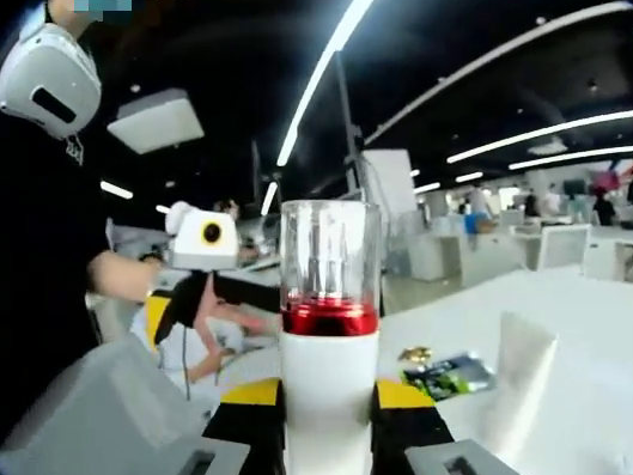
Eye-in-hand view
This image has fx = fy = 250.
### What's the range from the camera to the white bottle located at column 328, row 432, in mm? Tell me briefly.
Estimated at 78 millimetres.

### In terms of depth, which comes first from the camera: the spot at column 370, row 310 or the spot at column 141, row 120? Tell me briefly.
Should be the spot at column 370, row 310.

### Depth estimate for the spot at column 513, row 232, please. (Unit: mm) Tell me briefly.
2074 millimetres.

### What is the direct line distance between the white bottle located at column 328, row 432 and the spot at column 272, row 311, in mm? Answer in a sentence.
They're about 191 millimetres apart.

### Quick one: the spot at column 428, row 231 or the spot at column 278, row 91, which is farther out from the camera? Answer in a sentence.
That would be the spot at column 428, row 231.

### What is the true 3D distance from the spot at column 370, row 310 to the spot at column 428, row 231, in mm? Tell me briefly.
Looks like 4049 millimetres.

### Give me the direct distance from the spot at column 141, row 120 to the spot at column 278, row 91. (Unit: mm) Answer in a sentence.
My estimate is 1562 millimetres.

